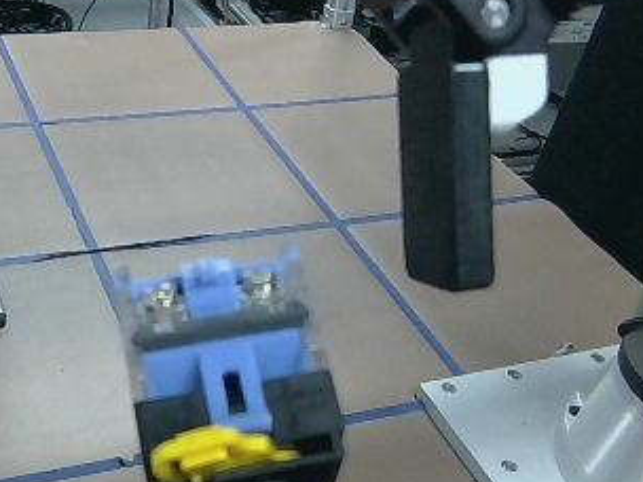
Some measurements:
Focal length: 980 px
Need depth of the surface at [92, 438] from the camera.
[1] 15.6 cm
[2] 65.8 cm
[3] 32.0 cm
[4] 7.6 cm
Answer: 2
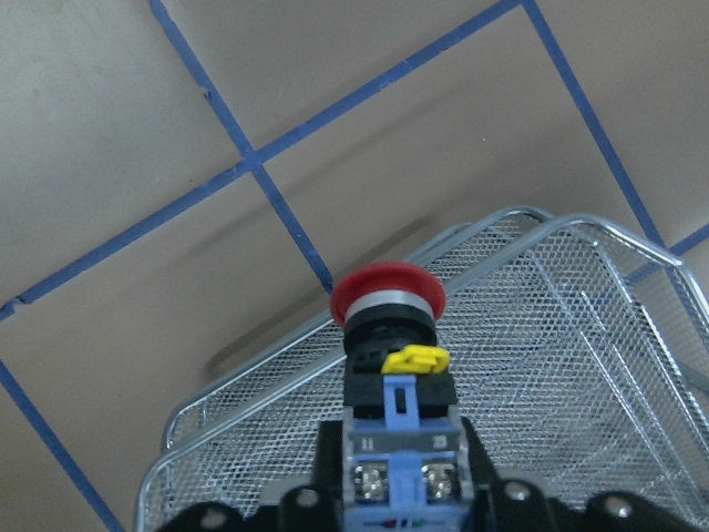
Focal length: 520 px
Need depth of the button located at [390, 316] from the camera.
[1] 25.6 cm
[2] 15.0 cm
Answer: 2
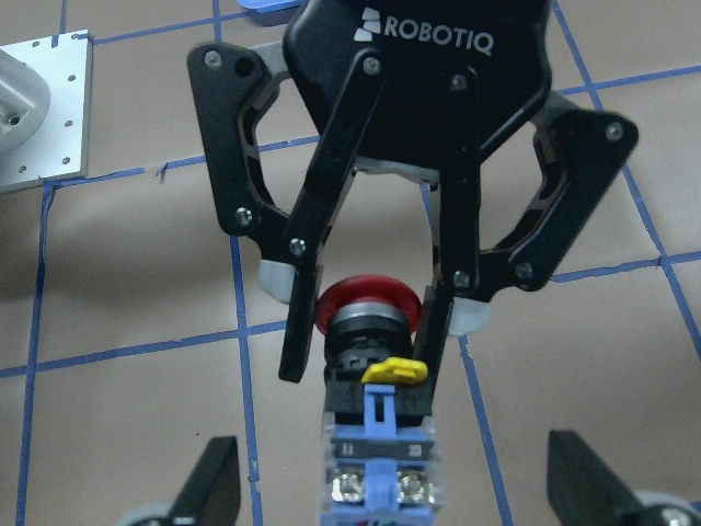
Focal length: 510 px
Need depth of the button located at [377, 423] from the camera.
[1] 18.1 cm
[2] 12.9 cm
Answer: 1
